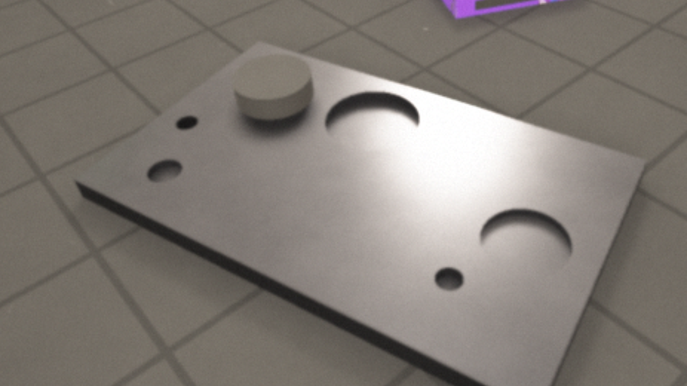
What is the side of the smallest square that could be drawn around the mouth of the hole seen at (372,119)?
4 cm

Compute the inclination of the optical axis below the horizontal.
44°

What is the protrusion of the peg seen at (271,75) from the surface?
1 cm

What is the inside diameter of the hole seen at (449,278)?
1 cm

